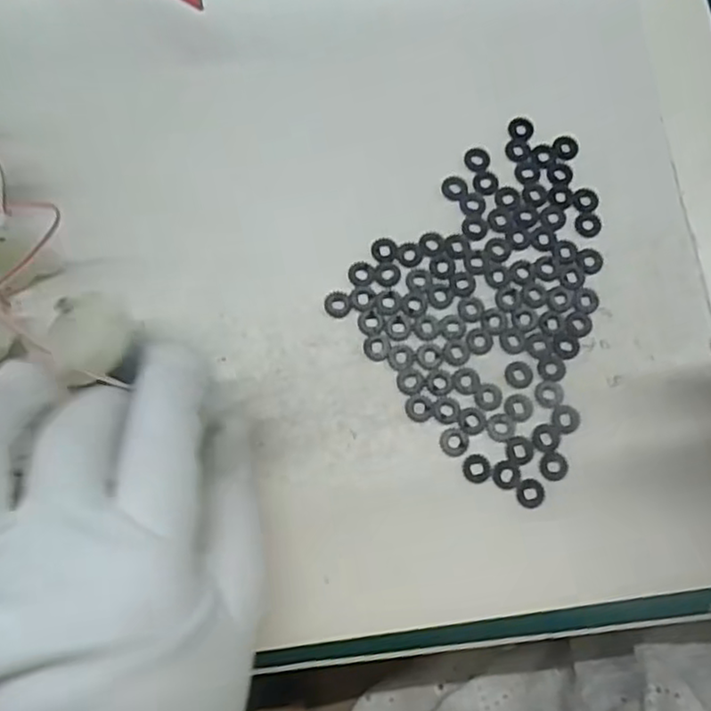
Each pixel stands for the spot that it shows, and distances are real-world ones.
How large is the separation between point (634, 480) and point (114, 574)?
182 millimetres

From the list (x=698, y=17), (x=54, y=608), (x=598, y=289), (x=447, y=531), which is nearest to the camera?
(x=54, y=608)

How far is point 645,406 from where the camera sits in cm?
25.6

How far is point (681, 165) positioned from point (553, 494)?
0.490 feet

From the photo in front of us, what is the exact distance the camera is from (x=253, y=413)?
0.835 feet

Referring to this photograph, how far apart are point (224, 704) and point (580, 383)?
0.165 meters

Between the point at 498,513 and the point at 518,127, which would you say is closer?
the point at 498,513

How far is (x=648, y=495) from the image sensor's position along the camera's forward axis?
249 millimetres

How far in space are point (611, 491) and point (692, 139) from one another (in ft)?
0.504

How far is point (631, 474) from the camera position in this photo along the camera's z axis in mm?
250

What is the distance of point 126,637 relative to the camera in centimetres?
16.9

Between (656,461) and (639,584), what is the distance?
4.5 centimetres

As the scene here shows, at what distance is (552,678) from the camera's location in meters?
0.340

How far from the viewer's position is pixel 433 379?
258 millimetres

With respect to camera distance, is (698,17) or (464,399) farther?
(698,17)

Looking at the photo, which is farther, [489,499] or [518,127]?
[518,127]

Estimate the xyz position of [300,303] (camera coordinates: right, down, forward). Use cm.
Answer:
(-2.2, -2.1, 26.6)

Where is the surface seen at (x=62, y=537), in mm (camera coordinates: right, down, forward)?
(-74, 46, 172)

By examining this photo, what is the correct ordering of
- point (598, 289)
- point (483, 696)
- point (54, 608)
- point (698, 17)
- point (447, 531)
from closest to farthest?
point (54, 608) < point (447, 531) < point (598, 289) < point (698, 17) < point (483, 696)

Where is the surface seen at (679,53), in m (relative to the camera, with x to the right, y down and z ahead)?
(0.142, -0.132, 0.296)

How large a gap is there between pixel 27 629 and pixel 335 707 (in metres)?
0.250

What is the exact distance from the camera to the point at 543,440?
0.826 ft

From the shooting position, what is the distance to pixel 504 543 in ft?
0.801
